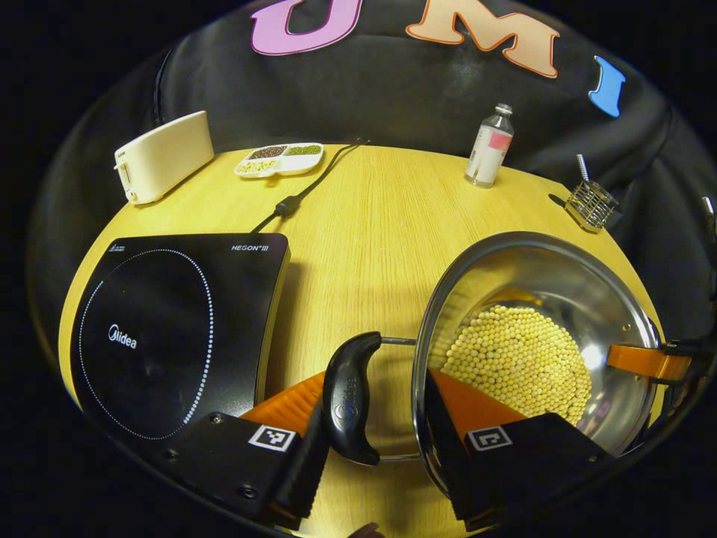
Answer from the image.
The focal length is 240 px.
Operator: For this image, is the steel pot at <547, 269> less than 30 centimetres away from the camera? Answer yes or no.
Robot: Yes
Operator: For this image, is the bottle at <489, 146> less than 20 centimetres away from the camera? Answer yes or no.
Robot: No
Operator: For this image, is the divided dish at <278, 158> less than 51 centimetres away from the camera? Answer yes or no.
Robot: Yes
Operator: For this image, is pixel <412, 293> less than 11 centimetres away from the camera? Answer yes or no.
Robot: No
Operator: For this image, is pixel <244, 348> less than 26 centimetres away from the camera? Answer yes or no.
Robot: Yes
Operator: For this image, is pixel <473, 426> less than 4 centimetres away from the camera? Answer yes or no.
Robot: No
